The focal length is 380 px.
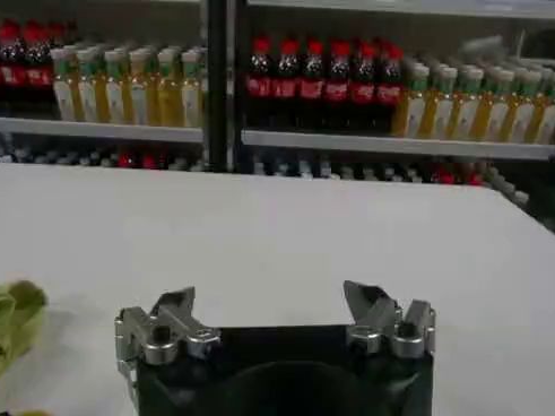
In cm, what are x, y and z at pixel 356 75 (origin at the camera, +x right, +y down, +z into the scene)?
(21.2, -35.7, 102.3)

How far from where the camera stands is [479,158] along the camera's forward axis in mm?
1290

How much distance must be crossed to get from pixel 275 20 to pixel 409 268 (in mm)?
1064

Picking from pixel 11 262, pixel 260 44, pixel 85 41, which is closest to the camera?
pixel 11 262

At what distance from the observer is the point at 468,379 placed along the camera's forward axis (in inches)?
10.72

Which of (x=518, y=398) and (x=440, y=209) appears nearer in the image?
(x=518, y=398)

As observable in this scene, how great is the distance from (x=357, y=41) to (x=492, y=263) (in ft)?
2.693

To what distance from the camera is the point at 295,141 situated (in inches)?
41.51

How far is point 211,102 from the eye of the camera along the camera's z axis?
0.940 m

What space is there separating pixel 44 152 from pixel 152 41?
1.719 ft

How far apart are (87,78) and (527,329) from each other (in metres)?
1.121

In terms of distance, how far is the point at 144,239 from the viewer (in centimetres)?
41.2

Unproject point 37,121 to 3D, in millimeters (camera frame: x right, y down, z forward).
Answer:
(-679, -245, 1032)

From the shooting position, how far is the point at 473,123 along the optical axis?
3.511 feet

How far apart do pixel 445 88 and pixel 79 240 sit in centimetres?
98.3

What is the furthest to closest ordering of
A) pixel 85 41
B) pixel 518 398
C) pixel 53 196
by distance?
pixel 85 41
pixel 53 196
pixel 518 398

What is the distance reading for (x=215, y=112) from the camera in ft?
3.129

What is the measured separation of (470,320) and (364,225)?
175 mm

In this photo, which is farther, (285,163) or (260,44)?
(285,163)

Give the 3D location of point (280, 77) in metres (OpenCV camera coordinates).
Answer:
(0.008, -0.353, 1.023)

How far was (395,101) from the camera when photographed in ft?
3.431

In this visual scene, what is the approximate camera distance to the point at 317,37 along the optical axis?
123.5 centimetres

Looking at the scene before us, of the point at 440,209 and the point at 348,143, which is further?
the point at 348,143
